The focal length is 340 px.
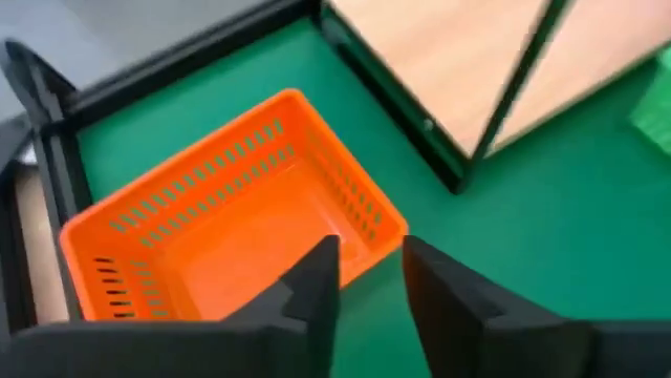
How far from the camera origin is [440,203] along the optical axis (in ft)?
0.747

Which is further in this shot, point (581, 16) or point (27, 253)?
point (27, 253)

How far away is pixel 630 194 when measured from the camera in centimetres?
21.6

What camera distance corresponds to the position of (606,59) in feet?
0.636

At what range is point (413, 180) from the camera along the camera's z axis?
0.236 m

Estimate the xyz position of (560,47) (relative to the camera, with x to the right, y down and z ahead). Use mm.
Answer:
(132, -86, 199)

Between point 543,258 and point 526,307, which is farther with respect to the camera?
point 543,258

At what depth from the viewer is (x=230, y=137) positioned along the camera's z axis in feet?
0.658

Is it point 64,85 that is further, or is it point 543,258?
point 64,85

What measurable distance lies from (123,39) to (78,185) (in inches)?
6.25

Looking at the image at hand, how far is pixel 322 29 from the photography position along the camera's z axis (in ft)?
0.974

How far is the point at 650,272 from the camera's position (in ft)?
0.650

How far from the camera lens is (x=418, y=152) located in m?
0.242

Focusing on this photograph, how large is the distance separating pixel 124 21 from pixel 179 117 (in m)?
0.145

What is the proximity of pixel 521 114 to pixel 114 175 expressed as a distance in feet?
0.941

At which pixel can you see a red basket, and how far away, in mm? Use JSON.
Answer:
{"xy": [232, 242], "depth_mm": 231}

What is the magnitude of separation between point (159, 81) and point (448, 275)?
0.299 m

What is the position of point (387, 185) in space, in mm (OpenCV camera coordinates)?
(34, -5, 236)
